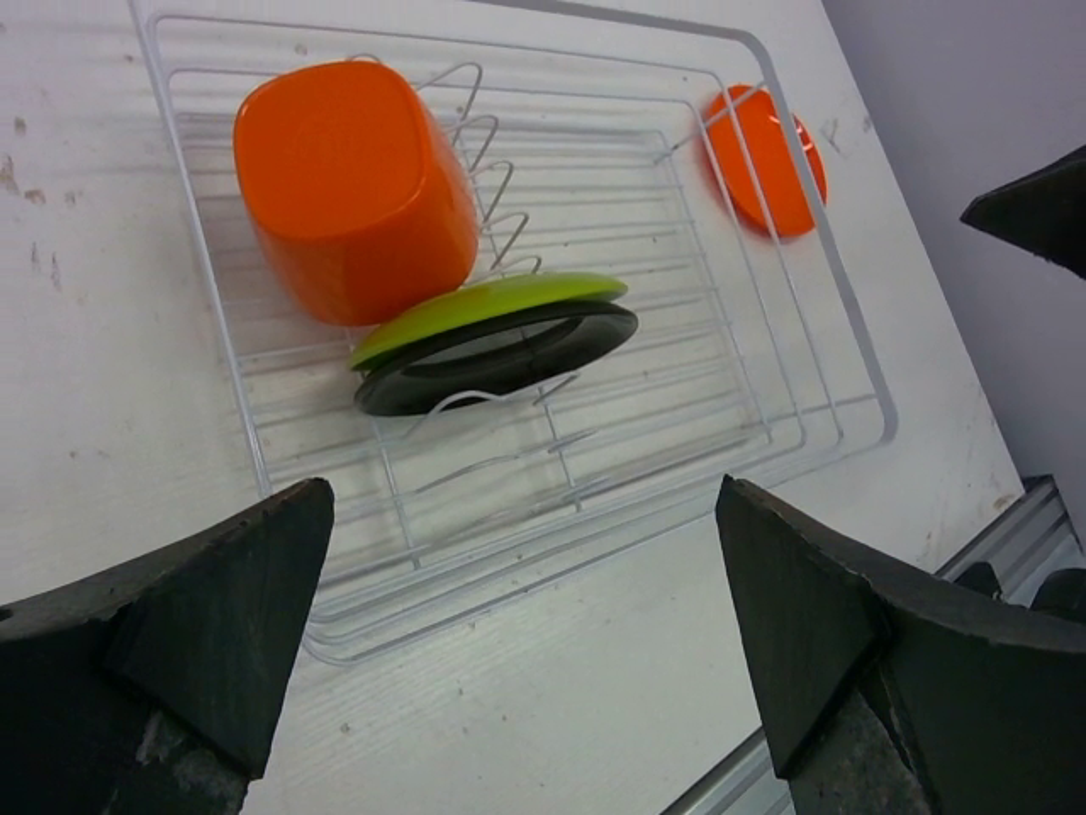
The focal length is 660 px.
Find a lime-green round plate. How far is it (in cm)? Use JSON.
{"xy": [492, 311], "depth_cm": 30.1}
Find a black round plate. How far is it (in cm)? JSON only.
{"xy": [509, 360], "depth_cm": 33.2}
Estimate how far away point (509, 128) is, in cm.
49.9
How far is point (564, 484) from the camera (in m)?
0.450
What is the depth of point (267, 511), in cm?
12.3
